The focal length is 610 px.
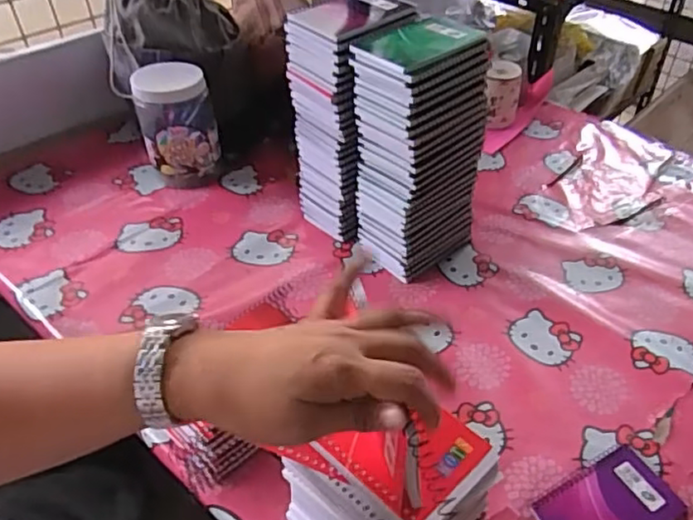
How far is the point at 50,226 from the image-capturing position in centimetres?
88.7

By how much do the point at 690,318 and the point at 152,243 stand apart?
0.705 metres

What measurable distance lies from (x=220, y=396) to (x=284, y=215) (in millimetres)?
583

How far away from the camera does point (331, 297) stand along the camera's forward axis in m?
0.387

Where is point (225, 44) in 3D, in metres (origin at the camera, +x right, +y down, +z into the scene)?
(-0.176, -0.319, 0.947)

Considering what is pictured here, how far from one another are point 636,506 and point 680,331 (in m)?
0.256

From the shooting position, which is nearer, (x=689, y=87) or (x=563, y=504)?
(x=563, y=504)

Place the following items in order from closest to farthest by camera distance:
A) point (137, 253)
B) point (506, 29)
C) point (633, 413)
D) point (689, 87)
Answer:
point (633, 413) → point (137, 253) → point (506, 29) → point (689, 87)

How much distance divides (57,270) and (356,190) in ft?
1.276

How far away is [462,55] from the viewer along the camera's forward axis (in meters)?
0.640

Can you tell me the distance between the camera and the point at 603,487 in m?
0.552

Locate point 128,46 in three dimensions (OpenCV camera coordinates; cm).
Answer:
(-30.7, -30.5, 93.5)

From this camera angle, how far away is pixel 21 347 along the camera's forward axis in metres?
0.370

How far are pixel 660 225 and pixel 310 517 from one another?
66.0 centimetres

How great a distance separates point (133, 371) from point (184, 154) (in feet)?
2.044

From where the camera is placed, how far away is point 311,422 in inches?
12.87

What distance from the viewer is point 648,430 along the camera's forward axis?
599 mm

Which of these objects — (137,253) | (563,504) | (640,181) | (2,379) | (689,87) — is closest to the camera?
(2,379)

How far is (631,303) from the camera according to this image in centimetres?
73.6

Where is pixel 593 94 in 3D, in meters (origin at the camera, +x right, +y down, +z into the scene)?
(0.548, -0.366, 1.305)

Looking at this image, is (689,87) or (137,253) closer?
(137,253)

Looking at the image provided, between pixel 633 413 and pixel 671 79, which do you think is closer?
pixel 633 413

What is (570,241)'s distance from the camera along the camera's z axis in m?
0.833
